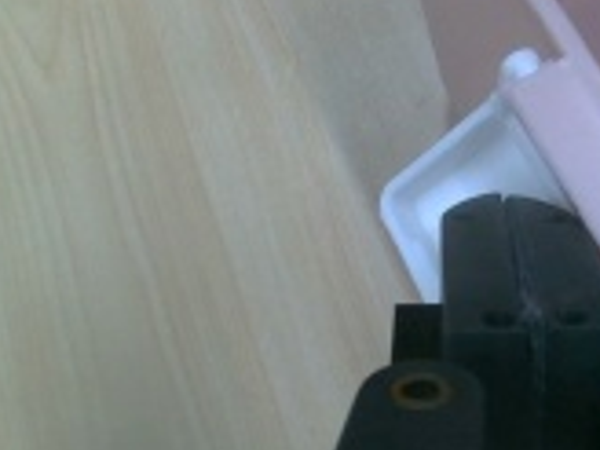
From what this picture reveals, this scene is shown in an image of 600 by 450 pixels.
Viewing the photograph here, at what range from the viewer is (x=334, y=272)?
0.226m

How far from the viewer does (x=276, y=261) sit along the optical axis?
9.13 inches

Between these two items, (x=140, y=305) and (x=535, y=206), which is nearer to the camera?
(x=535, y=206)

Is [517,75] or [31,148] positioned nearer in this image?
[517,75]

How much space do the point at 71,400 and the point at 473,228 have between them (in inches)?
6.82

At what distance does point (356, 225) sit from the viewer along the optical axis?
22.9cm

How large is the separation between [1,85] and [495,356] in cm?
24.8

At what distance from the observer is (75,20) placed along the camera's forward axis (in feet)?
0.944

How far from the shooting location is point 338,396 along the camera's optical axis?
0.699 feet

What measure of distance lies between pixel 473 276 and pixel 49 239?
19.7 centimetres

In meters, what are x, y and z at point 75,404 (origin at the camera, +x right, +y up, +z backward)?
(-0.061, -0.050, -0.235)

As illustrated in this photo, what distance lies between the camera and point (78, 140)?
0.878ft

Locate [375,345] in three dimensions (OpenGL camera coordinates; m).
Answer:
(0.021, -0.032, -0.214)

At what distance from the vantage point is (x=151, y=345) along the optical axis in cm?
23.4

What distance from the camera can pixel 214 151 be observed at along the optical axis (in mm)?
251

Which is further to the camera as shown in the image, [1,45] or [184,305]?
[1,45]

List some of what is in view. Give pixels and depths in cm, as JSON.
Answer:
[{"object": "white latch", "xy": [466, 192], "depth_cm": 9.7}]

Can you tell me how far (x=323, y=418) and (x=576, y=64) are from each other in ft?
0.494
